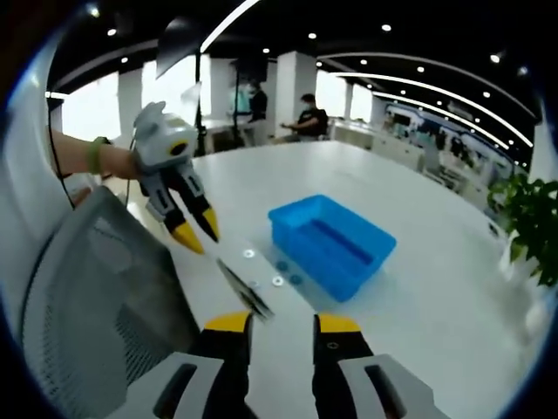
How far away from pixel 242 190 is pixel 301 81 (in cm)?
398.8

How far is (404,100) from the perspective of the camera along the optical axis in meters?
3.981

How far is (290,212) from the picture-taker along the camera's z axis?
0.308m

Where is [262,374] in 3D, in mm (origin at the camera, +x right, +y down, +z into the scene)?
(-18, 150, 139)

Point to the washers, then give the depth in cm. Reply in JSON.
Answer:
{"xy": [277, 281], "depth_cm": 24.0}

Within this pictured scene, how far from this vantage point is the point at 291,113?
11.269 feet

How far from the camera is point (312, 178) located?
54.5 centimetres

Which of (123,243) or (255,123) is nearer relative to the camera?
(123,243)

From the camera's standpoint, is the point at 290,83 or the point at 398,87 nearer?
the point at 290,83

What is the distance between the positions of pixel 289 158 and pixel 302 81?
3.670 m

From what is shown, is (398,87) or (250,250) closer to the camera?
(250,250)

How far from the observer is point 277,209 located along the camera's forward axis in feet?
0.944

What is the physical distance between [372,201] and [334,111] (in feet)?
17.702

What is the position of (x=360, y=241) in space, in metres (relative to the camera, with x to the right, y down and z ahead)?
(0.131, 0.028, 0.285)

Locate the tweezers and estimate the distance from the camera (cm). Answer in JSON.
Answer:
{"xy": [245, 292], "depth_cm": 22.3}

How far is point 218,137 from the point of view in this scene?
244.2 centimetres

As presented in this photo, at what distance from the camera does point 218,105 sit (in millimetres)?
3409

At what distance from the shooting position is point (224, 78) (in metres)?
3.100

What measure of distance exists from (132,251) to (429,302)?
1.478ft
